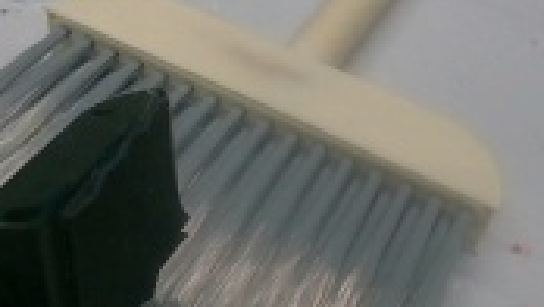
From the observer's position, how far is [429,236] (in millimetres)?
199

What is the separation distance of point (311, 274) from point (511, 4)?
0.660ft

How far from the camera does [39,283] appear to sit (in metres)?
0.07

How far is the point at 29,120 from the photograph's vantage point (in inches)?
8.44

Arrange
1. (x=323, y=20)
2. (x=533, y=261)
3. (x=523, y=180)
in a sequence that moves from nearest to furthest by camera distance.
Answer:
(x=533, y=261)
(x=523, y=180)
(x=323, y=20)

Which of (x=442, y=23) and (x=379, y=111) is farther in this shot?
(x=442, y=23)

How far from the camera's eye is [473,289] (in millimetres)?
201

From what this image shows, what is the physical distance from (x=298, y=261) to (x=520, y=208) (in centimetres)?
8.7

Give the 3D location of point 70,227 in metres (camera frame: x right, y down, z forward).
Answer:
(-0.020, 0.007, 0.071)

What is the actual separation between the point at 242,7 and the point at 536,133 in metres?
0.13

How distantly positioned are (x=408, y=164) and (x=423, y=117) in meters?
0.03

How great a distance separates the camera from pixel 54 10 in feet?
0.77

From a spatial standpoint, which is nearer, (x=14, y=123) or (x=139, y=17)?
(x=14, y=123)

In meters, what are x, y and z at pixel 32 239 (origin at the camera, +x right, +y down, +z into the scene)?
(-0.022, 0.008, 0.068)

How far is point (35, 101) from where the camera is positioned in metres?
0.22

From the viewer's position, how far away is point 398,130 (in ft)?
0.72

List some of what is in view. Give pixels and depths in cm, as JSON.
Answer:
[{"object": "cream hand brush", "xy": [251, 158], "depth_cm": 21.2}]

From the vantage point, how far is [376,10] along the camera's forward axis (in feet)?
0.94
